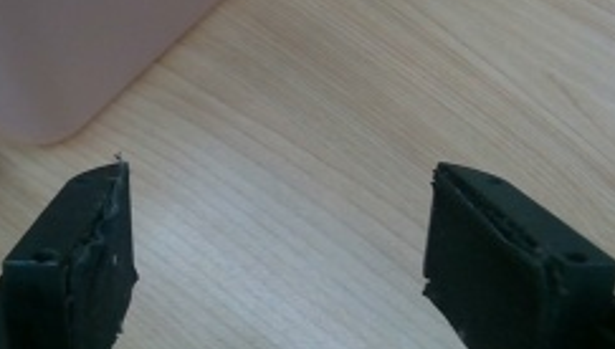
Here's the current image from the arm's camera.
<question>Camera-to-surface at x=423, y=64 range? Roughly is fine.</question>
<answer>25 cm</answer>
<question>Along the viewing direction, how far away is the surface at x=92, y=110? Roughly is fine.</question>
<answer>20 cm</answer>
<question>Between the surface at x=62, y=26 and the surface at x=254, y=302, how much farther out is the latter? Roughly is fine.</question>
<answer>4 cm</answer>
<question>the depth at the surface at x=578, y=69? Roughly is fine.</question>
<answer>26 cm</answer>
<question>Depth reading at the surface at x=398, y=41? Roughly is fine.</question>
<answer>25 cm</answer>
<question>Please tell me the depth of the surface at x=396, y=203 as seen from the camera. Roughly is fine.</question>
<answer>22 cm</answer>
